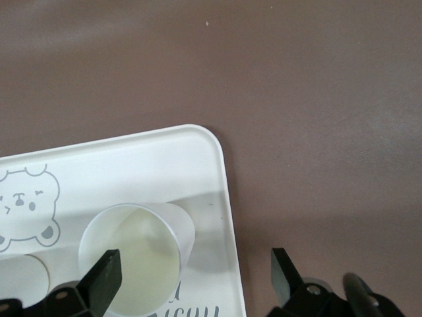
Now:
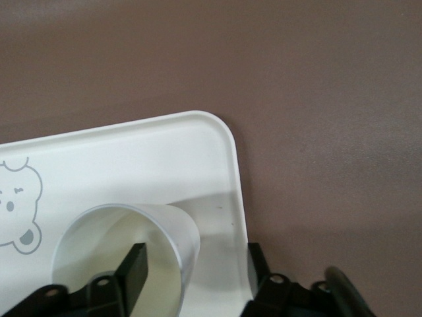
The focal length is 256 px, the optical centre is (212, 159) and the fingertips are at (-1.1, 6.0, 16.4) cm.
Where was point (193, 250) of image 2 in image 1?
[189, 240]
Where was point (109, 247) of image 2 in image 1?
[121, 238]
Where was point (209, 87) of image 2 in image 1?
[200, 104]
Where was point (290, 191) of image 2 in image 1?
[269, 190]
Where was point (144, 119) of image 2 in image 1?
[146, 131]
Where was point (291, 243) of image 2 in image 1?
[271, 232]
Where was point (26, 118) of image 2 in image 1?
[43, 130]
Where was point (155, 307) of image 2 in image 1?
[158, 284]
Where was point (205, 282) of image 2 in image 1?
[199, 266]
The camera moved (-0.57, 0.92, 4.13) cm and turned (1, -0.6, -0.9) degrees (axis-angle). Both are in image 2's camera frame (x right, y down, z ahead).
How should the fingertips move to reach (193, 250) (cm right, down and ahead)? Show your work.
Same point in image 1: (189, 240)
Lens distortion: small
Corrected for the turn = (189, 240) rotated by (-1, 0.6, 0.9) degrees = (190, 245)
Parallax in y = 245 - 250 = -5 px, too small to triangulate
Estimated depth ≈ 17.9 cm
Right of the camera = (x - centre x) * depth / focal length = (193 - 212) * 17.9 / 256 = -1.3 cm
Down from the camera = (y - centre y) * depth / focal length = (250 - 159) * 17.9 / 256 = 6.4 cm
Offset = (right, down, depth) - fingertips = (-1.3, 6.4, 17.9) - (-1.1, 6.0, 16.4) = (-0.2, 0.4, 1.5) cm
Would closing now pinch that exact spot? maybe
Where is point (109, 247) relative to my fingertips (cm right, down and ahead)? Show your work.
Same point in image 1: (121, 238)
Lens distortion: small
Corrected for the turn = (121, 238) rotated by (-1, 0.6, 0.9) degrees = (122, 241)
Parallax in x = 122 - 109 = 13 px
Pixels from centre = 122 - 212 = -90 px
Depth = (focal length * move right - pixels from centre * move ahead) / parallax = (256 * (-0.57) - (-90) * 4.13) / 13 = (-145.92 - (-371.7)) / 13 = 225.78 / 13 = 17.4 cm
Right of the camera ≈ -7.1 cm
Down from the camera ≈ 6.1 cm
Offset = (right, down, depth) - fingertips = (-7.1, 6.1, 17.4) - (-1.1, 6.0, 16.4) = (-6.0, 0.1, 1.0) cm
Would closing now pinch that exact spot? no
